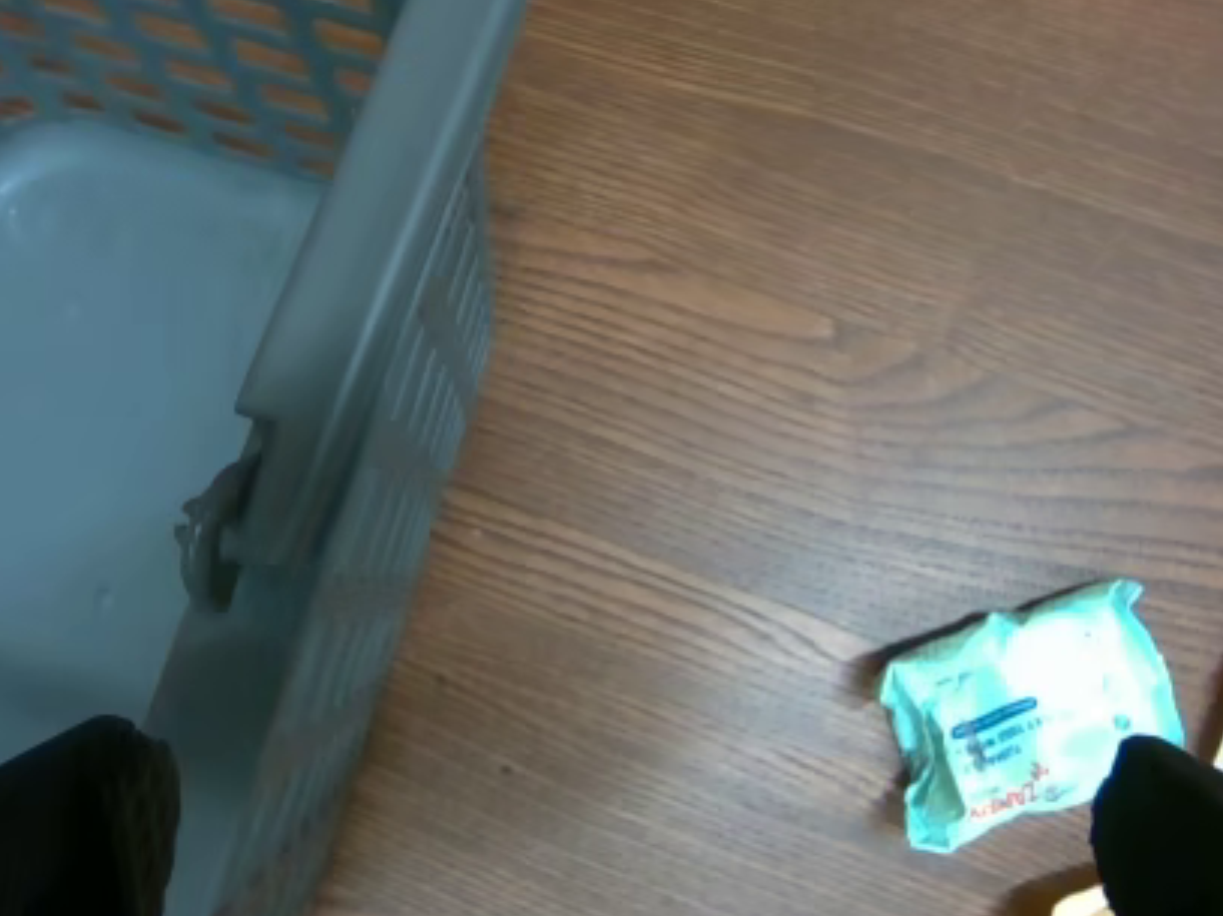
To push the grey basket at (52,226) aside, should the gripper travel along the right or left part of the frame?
Left
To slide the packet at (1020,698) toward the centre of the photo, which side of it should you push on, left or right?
Right
